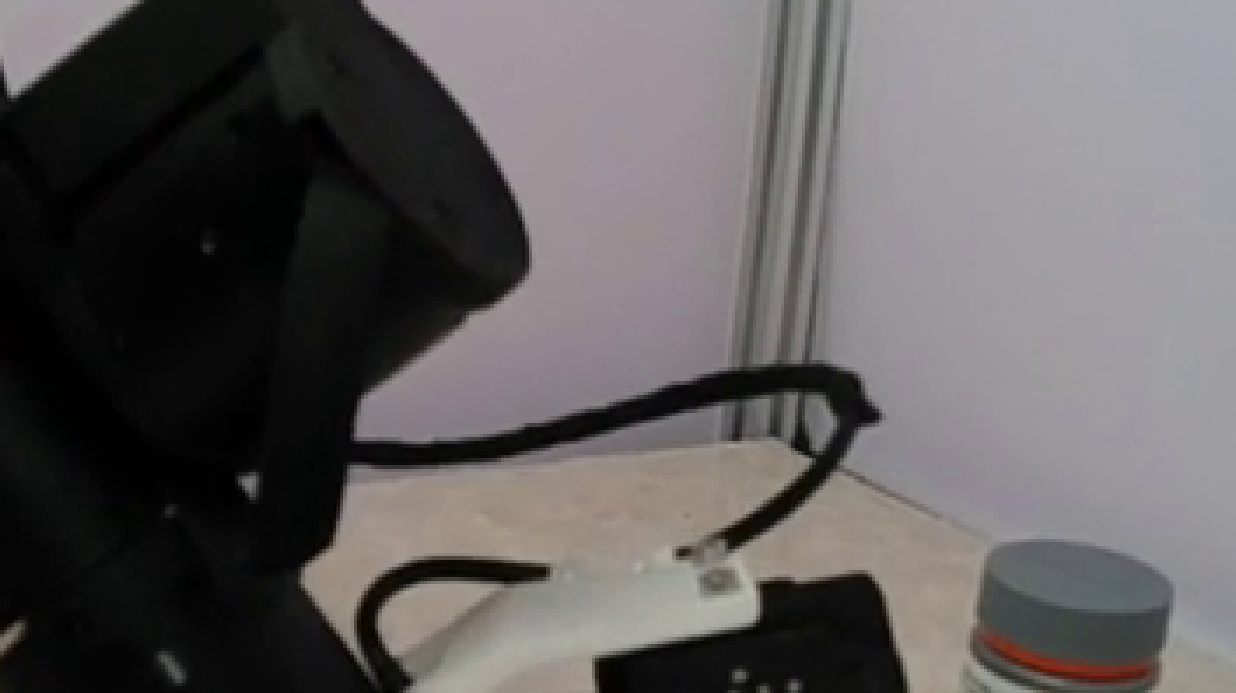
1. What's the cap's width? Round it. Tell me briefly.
Edge to edge, the cap spans 5 cm.
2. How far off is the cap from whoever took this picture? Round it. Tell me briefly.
The cap is at a depth of 44 cm.
